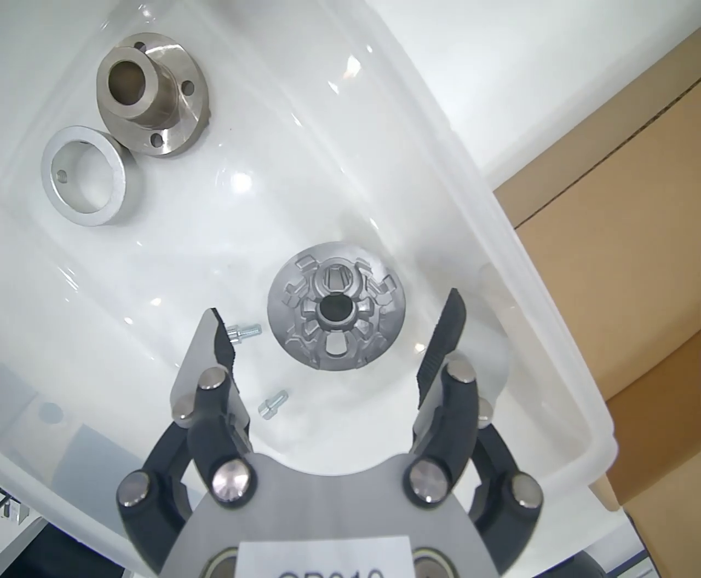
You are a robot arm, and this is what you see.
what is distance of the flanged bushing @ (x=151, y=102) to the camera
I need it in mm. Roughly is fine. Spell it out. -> one hundred thirteen millimetres
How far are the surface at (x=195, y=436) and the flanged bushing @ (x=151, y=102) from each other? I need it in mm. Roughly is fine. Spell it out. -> one hundred thirty-eight millimetres
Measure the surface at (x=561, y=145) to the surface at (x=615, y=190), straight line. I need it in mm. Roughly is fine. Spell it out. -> fifty-two millimetres
